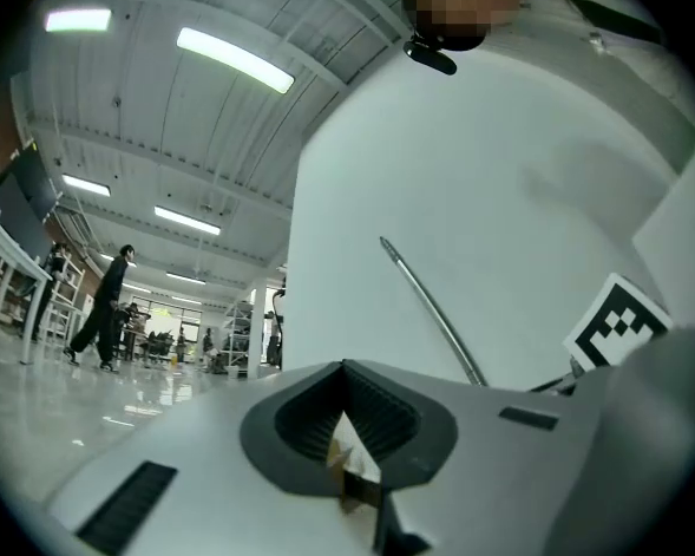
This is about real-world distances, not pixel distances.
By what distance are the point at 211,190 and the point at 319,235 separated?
3.276 metres

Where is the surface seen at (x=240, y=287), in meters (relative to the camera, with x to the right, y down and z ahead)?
(-3.890, 0.363, 5.849)

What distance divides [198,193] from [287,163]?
191.5 cm

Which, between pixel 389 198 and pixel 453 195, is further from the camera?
pixel 389 198

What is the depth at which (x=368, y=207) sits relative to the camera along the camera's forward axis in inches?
26.40

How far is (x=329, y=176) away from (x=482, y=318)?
1067 millimetres

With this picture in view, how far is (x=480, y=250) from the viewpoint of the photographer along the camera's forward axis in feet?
1.149

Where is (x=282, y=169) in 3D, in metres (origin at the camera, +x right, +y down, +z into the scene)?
(-1.065, -1.794, 2.544)

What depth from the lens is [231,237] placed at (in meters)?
4.022

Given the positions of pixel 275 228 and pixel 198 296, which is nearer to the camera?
pixel 275 228

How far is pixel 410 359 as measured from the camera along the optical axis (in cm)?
41.5

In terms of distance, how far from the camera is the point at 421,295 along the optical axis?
43.5cm

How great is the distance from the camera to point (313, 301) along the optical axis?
77.9cm

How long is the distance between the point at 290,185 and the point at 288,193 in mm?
176

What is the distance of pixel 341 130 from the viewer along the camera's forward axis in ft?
3.670

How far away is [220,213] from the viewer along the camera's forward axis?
318.0 centimetres

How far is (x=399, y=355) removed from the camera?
439 millimetres

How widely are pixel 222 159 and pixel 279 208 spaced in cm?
141.7

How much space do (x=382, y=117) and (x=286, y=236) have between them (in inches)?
154.46

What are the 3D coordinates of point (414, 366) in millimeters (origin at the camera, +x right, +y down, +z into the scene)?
(166, 219, 401)

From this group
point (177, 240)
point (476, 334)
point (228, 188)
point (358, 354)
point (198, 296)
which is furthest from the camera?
point (198, 296)

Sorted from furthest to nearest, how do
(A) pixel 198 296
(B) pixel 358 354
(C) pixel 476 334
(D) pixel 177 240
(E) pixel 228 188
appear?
(A) pixel 198 296, (D) pixel 177 240, (E) pixel 228 188, (B) pixel 358 354, (C) pixel 476 334

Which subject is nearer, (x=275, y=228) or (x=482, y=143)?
(x=482, y=143)
